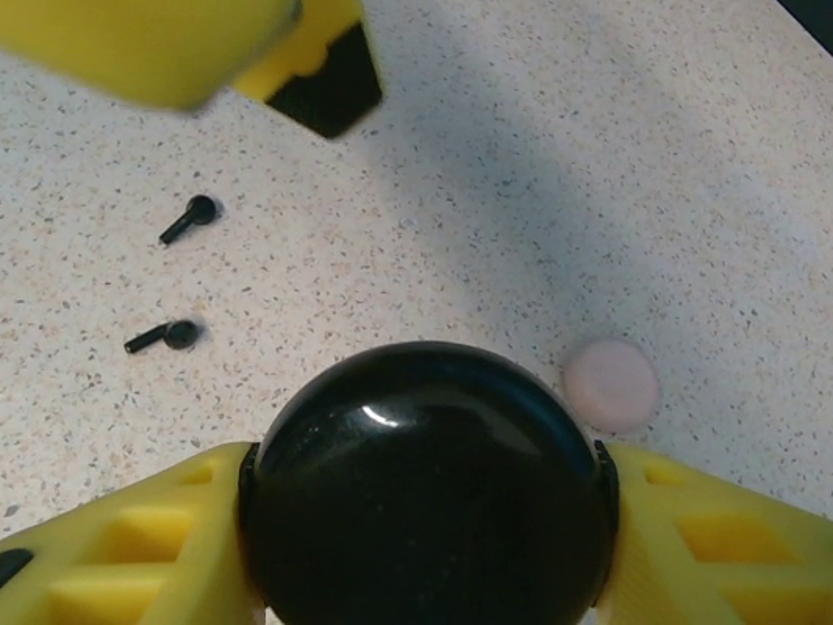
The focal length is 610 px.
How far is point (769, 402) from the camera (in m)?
0.346
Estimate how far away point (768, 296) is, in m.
0.381
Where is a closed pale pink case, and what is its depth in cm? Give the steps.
Position in the image: (611, 385)
Edge pixels: (561, 387), (658, 387)
Apparent size = 658 - 561 = 97 px
Physical size ≈ 5.0 cm
Depth = focal length · physical size / apparent size = 610 · 5.0 / 97 = 31.4 cm
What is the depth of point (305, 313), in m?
0.309
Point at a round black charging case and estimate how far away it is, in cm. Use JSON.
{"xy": [429, 475], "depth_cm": 7.3}
